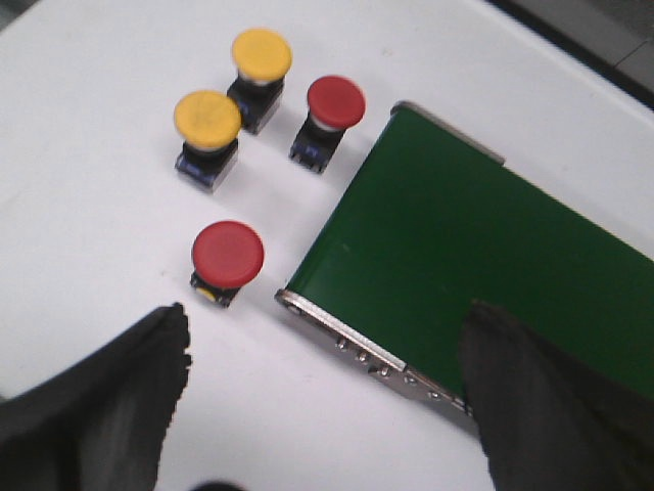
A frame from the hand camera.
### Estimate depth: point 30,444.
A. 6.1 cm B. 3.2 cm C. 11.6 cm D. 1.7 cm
A. 6.1 cm

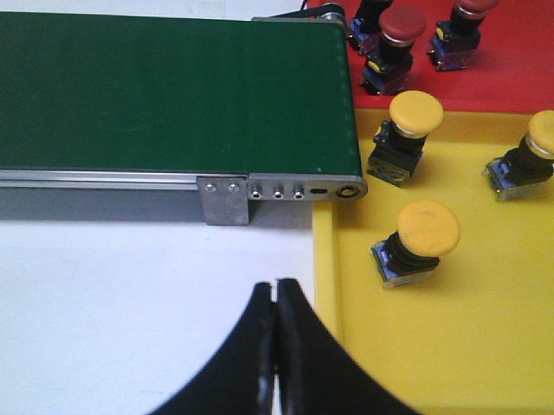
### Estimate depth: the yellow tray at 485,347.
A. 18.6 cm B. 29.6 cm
B. 29.6 cm

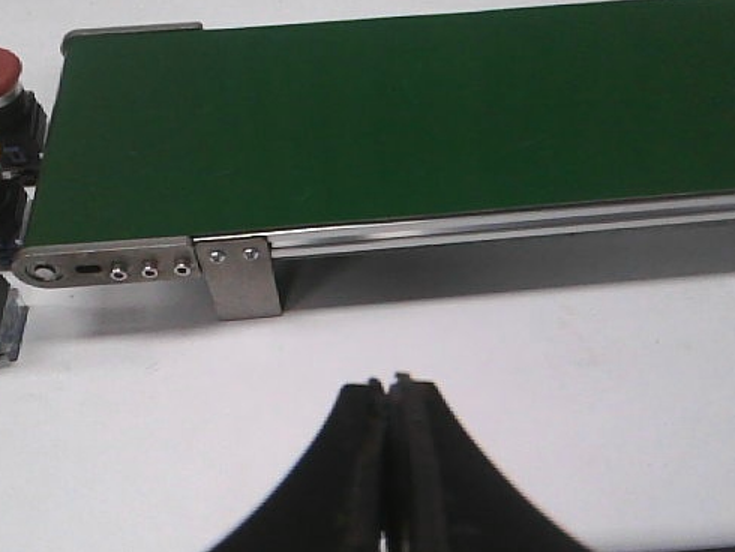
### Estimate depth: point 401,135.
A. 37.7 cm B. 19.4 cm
A. 37.7 cm

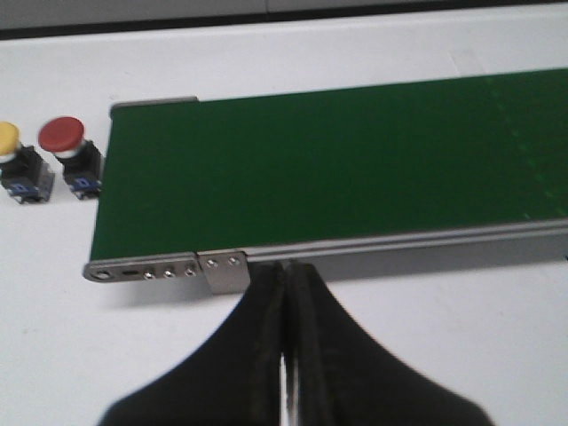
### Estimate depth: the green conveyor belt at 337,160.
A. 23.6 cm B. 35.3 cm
B. 35.3 cm

